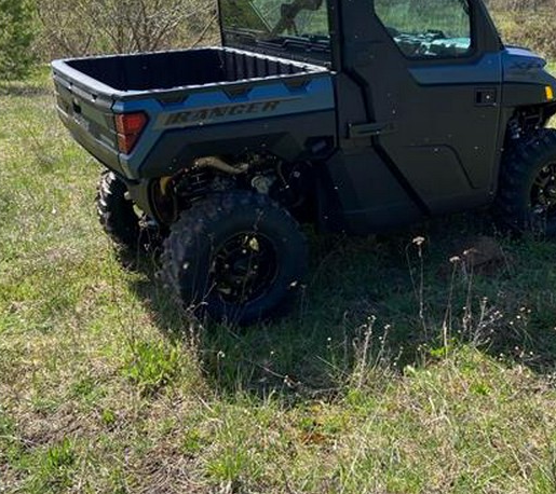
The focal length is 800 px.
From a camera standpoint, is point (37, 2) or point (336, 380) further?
point (37, 2)

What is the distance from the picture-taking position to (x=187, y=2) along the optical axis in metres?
13.0

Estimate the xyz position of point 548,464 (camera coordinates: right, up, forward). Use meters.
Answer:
(0.92, -0.74, 2.71)

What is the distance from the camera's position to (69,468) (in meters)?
2.96

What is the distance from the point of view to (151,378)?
3.49m

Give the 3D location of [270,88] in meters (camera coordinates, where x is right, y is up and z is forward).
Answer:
(-0.04, 0.74, 3.68)

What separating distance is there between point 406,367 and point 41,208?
11.3 ft

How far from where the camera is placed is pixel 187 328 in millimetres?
3882

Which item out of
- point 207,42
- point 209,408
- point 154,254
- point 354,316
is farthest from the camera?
point 207,42

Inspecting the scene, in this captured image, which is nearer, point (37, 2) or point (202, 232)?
point (202, 232)

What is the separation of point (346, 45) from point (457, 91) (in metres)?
0.72

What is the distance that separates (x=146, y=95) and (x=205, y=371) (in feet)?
4.00

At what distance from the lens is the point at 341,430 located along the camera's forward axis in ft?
10.1

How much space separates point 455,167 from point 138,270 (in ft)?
6.31

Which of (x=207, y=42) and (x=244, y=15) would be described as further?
(x=207, y=42)

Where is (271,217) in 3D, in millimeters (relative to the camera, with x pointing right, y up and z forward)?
(-30, 142, 3787)

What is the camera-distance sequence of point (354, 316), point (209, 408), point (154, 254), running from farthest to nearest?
point (154, 254) > point (354, 316) > point (209, 408)

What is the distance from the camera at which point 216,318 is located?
381cm

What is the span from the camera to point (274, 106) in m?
3.69

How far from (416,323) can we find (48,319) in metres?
1.87

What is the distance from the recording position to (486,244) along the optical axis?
4537 mm

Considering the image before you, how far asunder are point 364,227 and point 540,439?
5.26ft

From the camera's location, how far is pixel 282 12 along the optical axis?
4386 millimetres
